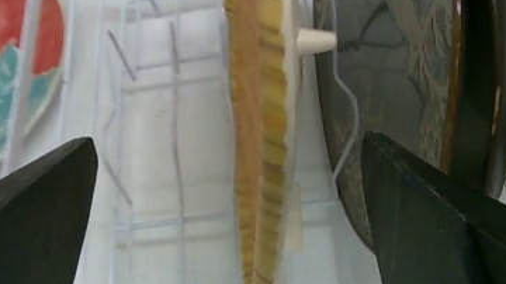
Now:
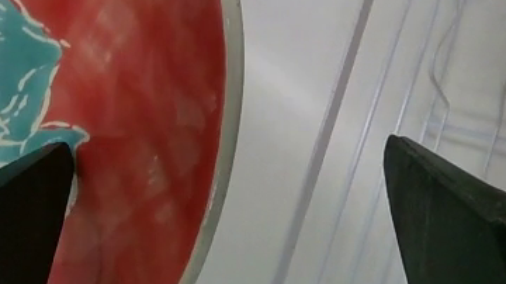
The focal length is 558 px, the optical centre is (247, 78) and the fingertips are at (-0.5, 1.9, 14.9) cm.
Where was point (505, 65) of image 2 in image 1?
[172, 157]
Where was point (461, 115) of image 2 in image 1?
[148, 216]
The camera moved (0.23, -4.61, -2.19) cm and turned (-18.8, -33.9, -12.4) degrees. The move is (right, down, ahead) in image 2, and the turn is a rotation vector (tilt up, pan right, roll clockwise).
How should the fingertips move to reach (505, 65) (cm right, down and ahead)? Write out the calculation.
In image 1: (172, 157)
Lens distortion: small
Without the rotation = (172, 157) rotated by (18.8, 33.9, 12.4) degrees = (528, -14)
Shift in y = -14 - 65 = -79 px
Pixels from centre = -14 - 78 = -92 px
Depth = (focal length * move down - pixels from centre * move ahead) / shift = (558 * (-4.61) - (-92) * (-2.19)) / (-79) = (-2572.38 - 201.48) / (-79) = -2773.86 / (-79) = 35.1 cm
Right of the camera: about 16.4 cm
Down from the camera: about -0.8 cm
From the fingertips = (right, down, depth) - fingertips = (16.4, -0.8, 35.1) - (-0.5, 1.9, 14.9) = (16.9, -2.7, 20.2) cm
Between the fingers? no
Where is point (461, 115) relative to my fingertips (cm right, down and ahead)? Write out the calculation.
In image 1: (148, 216)
Lens distortion: small
Without the rotation = (148, 216) rotated by (18.8, 33.9, 12.4) degrees = (484, 42)
Shift in y = 42 - 115 = -73 px
Pixels from centre = 42 - 78 = -36 px
Depth = (focal length * move down - pixels from centre * move ahead) / shift = (558 * (-4.61) - (-36) * (-2.19)) / (-73) = (-2572.38 - 78.84) / (-73) = -2651.22 / (-73) = 36.3 cm
Right of the camera = (x - centre x) * depth / focal length = (461 - 247) * 36.3 / 558 = 13.9 cm
Down from the camera = (y - centre y) * depth / focal length = (115 - 78) * 36.3 / 558 = 2.4 cm
From the fingertips = (right, down, depth) - fingertips = (13.9, 2.4, 36.3) - (-0.5, 1.9, 14.9) = (14.4, 0.5, 21.4) cm
Between the fingers? no
